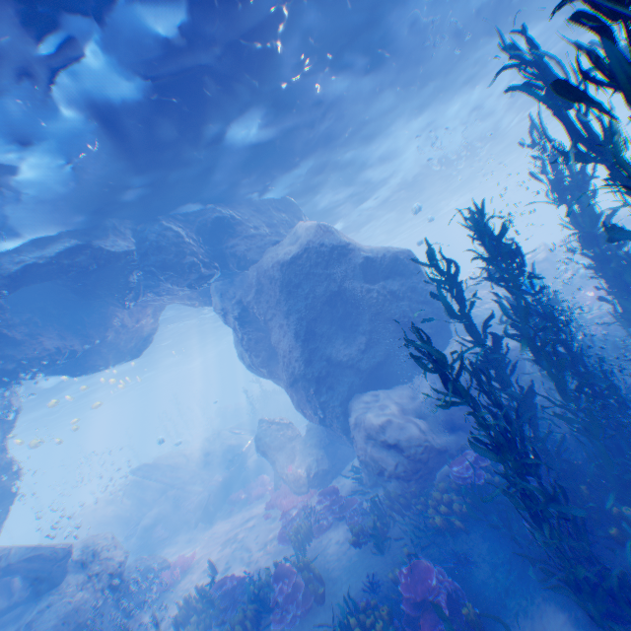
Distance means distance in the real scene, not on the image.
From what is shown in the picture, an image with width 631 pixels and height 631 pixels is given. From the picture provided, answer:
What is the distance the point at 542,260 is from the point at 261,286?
17.5 m

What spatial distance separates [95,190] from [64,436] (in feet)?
268

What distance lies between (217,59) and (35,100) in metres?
3.76

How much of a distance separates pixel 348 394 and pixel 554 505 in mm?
7830

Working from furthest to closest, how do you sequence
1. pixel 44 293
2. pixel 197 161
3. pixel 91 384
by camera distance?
pixel 91 384, pixel 44 293, pixel 197 161

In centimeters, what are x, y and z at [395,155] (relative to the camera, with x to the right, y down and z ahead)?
(460, -918, 1808)

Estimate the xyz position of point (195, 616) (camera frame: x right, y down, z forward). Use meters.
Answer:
(-3.78, 9.49, 9.95)

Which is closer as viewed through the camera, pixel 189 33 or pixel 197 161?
pixel 189 33

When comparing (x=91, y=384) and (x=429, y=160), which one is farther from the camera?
(x=91, y=384)

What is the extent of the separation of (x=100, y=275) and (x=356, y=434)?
33.6 ft

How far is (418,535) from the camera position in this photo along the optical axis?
858 cm

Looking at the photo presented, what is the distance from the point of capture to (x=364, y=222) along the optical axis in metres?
29.2

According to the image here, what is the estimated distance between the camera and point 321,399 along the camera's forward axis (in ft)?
40.3

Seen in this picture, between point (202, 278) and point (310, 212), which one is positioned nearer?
point (202, 278)

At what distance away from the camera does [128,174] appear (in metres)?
9.01

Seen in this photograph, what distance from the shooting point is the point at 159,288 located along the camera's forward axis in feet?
43.1

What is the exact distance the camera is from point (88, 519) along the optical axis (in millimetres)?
20703

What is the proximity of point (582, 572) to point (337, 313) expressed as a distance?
926cm

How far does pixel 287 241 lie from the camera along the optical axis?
12711 mm

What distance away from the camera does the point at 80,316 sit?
12.6 meters

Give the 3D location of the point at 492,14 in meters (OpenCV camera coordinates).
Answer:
(6.08, -10.34, 10.84)

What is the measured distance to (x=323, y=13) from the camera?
7.52 metres

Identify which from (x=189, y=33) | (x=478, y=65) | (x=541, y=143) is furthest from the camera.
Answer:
(x=478, y=65)
